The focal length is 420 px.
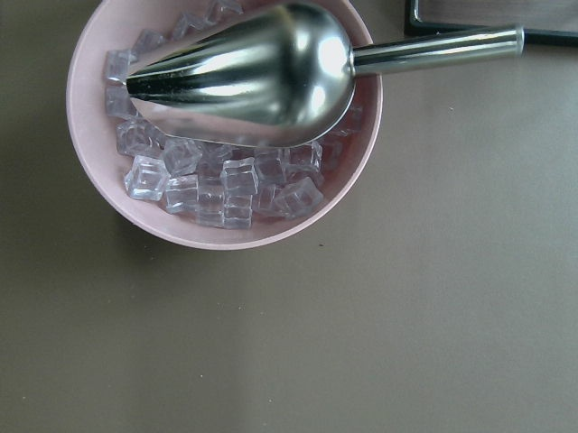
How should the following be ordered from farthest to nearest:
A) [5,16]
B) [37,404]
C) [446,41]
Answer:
[5,16]
[37,404]
[446,41]

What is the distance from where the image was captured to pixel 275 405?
343 millimetres

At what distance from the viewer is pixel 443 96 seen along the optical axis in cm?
36.7

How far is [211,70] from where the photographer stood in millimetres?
258

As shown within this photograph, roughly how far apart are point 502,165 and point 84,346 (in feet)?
1.268

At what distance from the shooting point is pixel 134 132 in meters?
0.304

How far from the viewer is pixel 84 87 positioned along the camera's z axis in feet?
0.904

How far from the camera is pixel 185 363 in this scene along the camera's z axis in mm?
346

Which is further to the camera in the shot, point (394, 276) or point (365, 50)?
point (394, 276)

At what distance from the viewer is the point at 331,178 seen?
0.305 meters

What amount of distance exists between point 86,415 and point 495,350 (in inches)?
13.47

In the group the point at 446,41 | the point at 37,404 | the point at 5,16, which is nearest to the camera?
the point at 446,41

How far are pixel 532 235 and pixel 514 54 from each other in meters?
0.180

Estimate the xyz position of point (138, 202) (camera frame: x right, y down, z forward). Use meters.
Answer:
(-0.104, -0.009, 0.288)

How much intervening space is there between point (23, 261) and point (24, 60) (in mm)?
176

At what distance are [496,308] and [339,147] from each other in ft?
0.631

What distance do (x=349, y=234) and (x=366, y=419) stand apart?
152 mm

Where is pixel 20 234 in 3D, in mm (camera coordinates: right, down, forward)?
(-229, 16, 354)

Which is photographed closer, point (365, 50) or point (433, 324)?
point (365, 50)

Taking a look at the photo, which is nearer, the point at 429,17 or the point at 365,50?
the point at 365,50

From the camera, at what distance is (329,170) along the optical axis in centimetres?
31.1

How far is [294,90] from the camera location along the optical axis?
0.250 meters

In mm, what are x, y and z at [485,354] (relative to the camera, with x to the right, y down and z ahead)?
(163, 117, 348)
